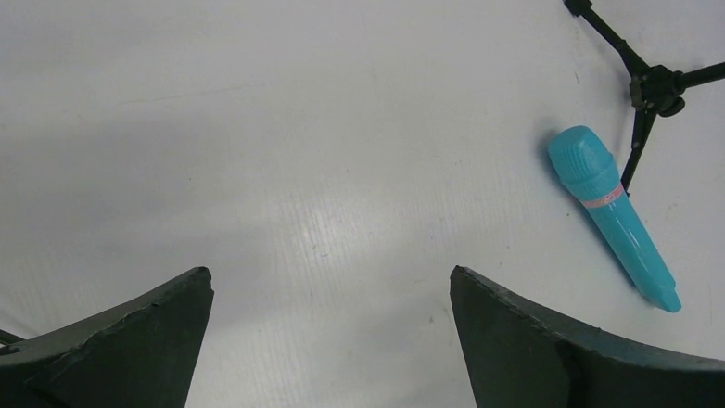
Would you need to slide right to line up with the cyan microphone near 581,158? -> Yes.
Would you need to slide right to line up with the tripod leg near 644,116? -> Yes.
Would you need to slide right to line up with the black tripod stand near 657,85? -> Yes.
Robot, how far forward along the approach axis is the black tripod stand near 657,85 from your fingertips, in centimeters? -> 26.6 centimeters.
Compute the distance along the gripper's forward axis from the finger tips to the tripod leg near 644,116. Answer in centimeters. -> 25.2 centimeters.
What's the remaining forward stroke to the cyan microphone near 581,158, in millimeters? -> 186 millimeters.
